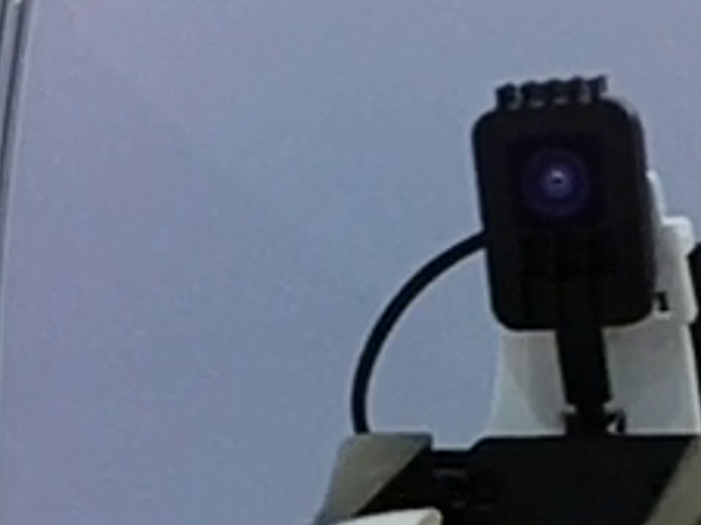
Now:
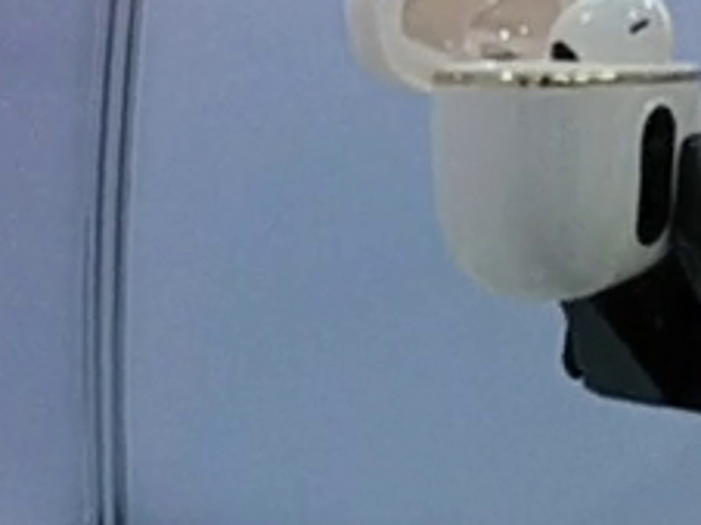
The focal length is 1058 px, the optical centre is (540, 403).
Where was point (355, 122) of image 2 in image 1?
[205, 460]
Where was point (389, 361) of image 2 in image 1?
out of view
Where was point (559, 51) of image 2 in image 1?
moved
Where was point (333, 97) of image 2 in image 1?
[183, 436]
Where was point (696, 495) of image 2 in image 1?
out of view
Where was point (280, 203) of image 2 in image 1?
out of view
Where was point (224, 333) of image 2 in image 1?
out of view
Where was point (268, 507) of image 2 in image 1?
out of view
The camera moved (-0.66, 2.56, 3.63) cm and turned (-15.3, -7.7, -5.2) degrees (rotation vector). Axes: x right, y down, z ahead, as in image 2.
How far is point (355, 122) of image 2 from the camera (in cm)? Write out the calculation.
In image 1: (205, 460)
Lens distortion: too large to triangulate
Estimated depth ≈ 90.1 cm
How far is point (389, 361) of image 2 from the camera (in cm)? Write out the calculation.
In image 1: out of view, so can't triangulate
Estimated depth ≈ 94.8 cm
